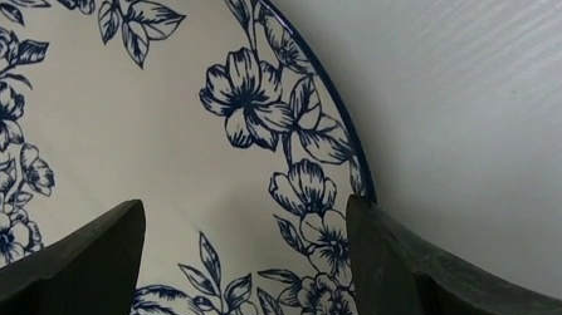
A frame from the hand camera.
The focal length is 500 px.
> How far is the floral plate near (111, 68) from the end of the gripper fingers?
3.5 inches
